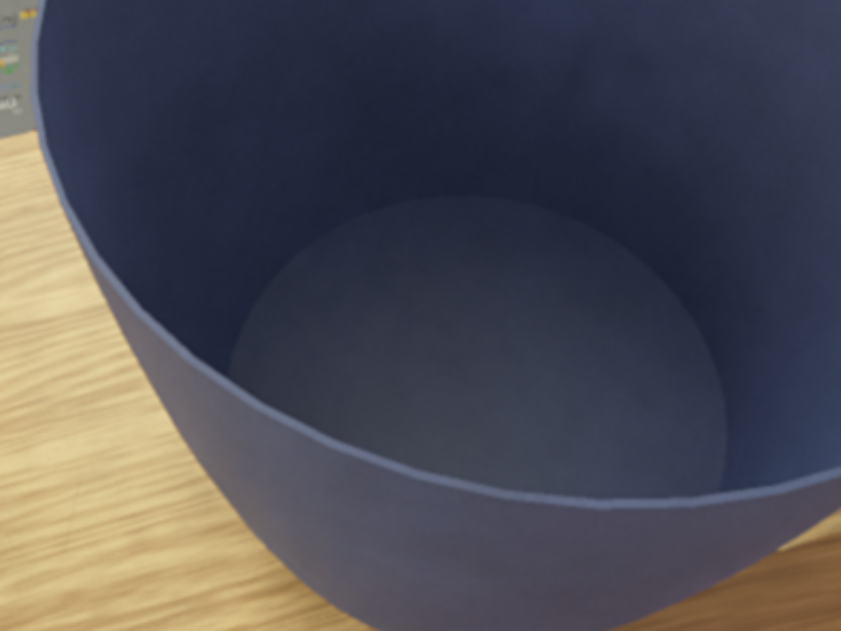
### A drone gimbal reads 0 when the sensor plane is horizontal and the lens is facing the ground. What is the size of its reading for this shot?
31°

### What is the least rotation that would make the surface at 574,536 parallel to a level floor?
89°

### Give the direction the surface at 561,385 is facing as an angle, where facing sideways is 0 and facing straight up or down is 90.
90°

